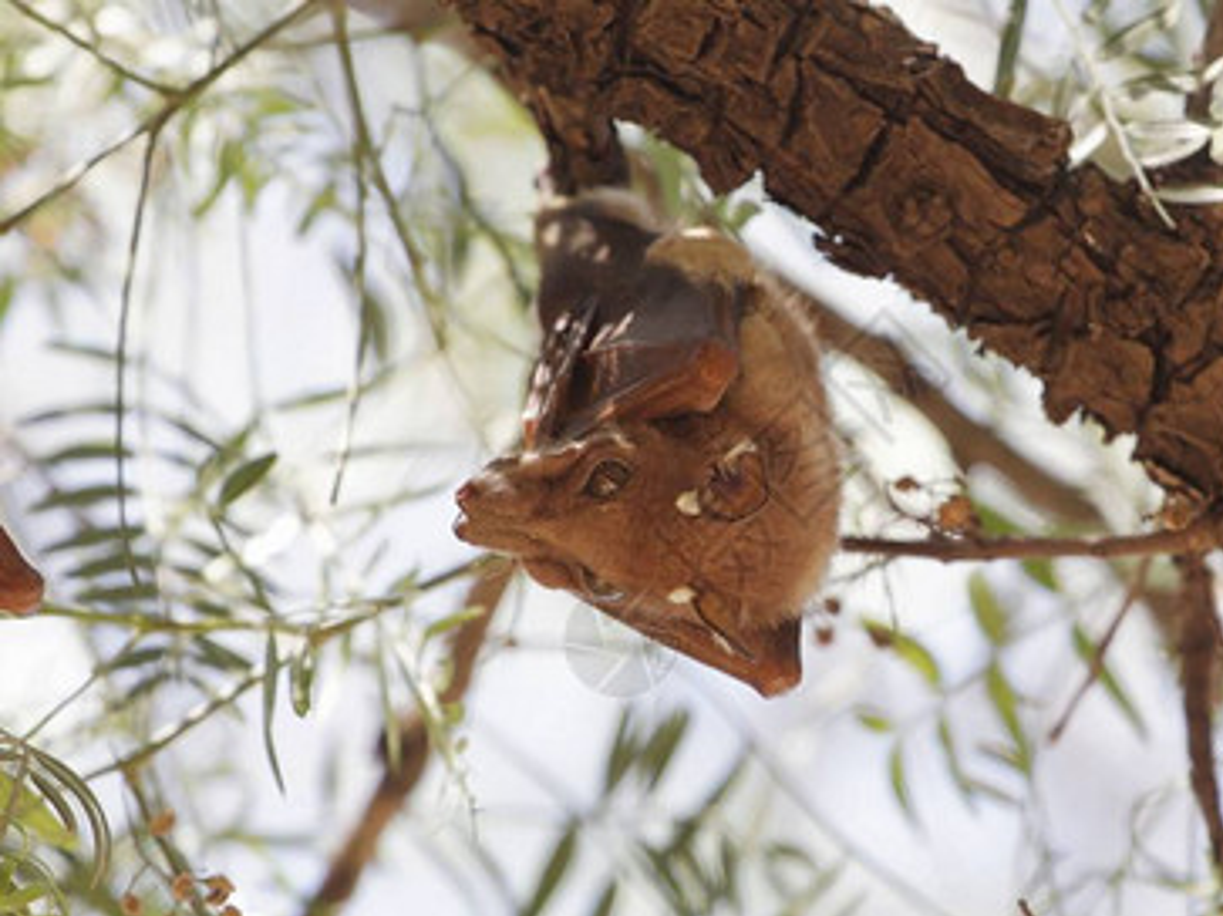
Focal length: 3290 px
Quick check: width of the fruit bat seen at column 668, row 442?
[A] 158 mm [B] 72 mm [C] 107 mm [D] 234 mm

[B] 72 mm

Report the depth value at the fruit bat seen at column 668, row 442.
[A] 3911 mm [B] 623 mm [C] 1149 mm [D] 2120 mm

[B] 623 mm

